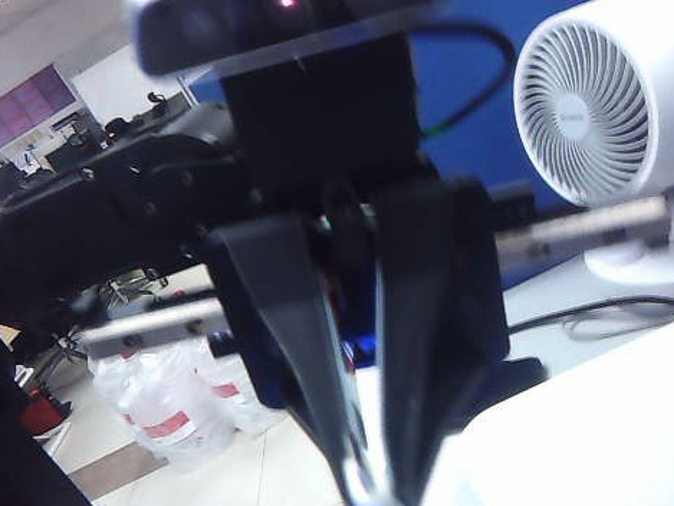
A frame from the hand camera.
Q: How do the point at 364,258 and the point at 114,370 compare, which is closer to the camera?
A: point at 364,258
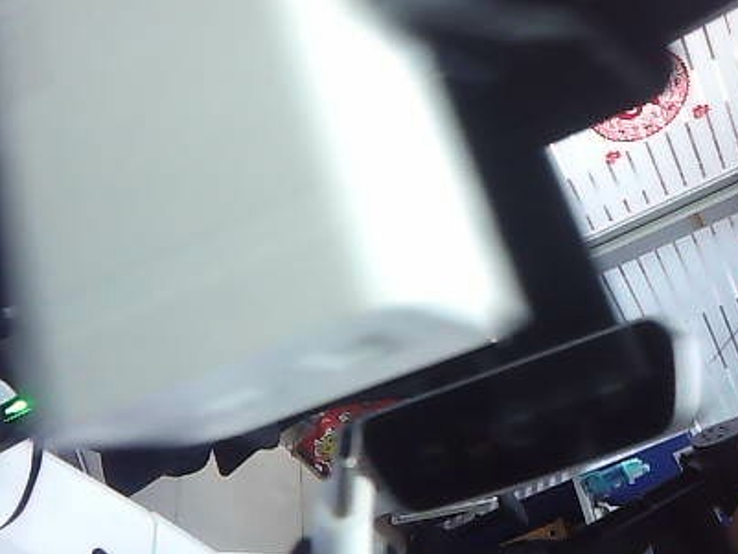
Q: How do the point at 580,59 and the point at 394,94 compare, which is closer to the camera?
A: point at 394,94
